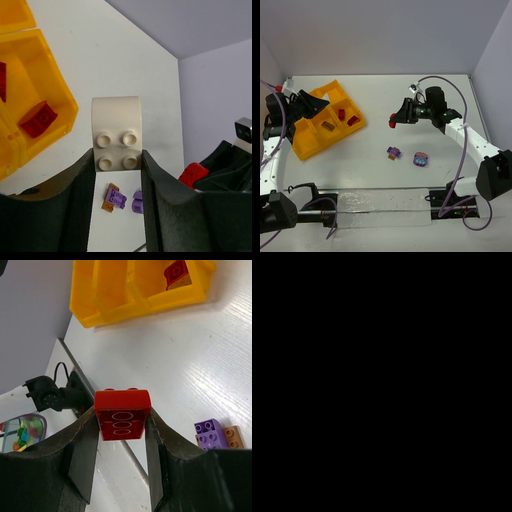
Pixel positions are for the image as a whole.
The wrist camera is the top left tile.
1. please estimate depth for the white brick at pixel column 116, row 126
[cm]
Around 12.9 cm
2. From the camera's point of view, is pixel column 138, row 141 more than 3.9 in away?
Yes
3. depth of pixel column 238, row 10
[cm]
Around 63.5 cm
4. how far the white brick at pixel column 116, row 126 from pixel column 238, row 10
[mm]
Around 716 mm
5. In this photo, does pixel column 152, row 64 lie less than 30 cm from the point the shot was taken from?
No
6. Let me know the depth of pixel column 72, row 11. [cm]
Around 47.0 cm
